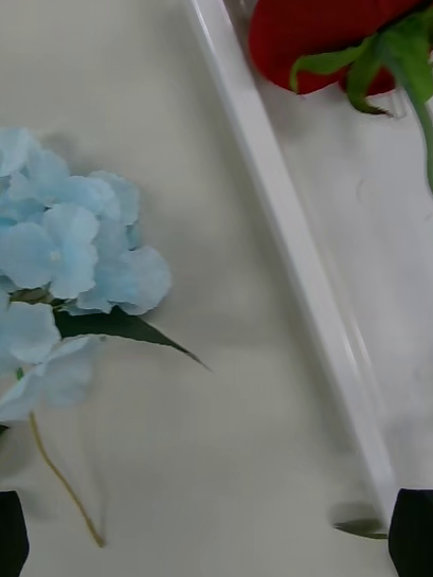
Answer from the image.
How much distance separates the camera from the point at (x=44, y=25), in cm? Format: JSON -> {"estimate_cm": 22.0}
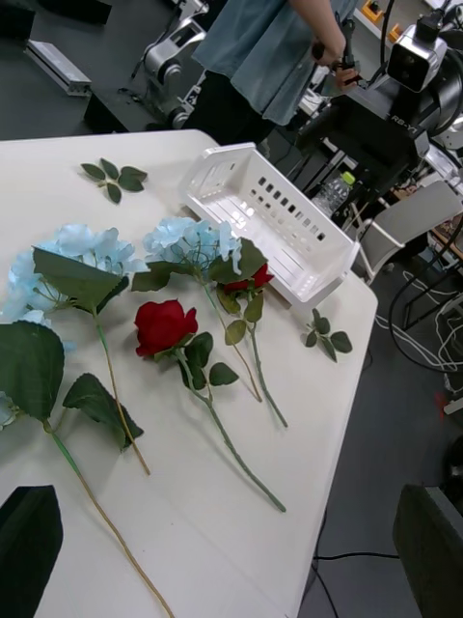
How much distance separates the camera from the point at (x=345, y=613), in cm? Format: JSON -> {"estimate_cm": 134.3}
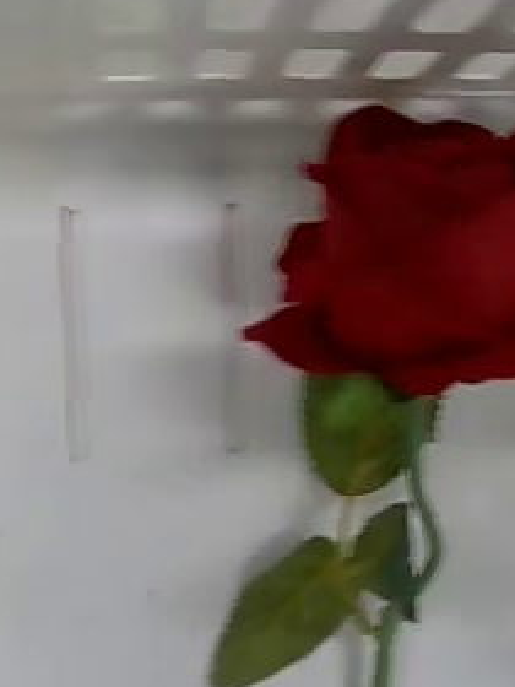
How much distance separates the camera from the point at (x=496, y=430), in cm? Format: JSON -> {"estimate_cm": 30.5}
